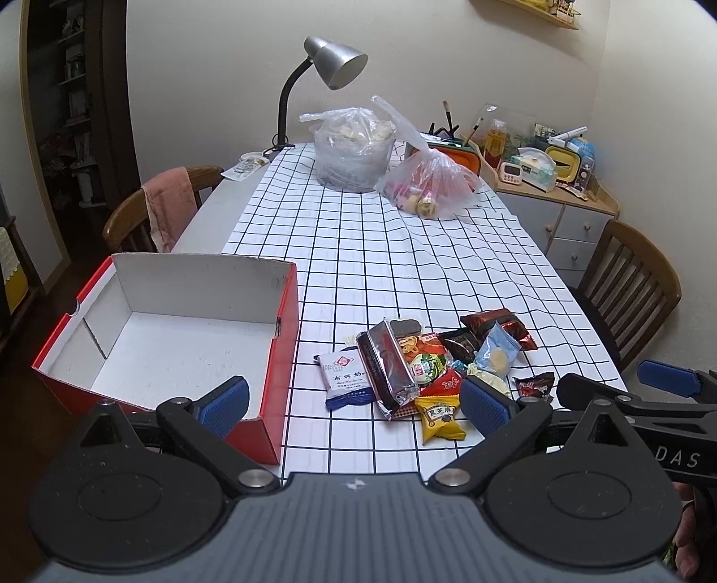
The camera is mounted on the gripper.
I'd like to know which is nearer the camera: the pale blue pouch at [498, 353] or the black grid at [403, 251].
pale blue pouch
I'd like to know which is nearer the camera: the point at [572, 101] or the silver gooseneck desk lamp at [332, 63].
silver gooseneck desk lamp at [332, 63]
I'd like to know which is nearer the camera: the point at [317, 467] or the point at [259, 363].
point at [317, 467]
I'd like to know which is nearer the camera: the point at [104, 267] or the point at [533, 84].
point at [104, 267]
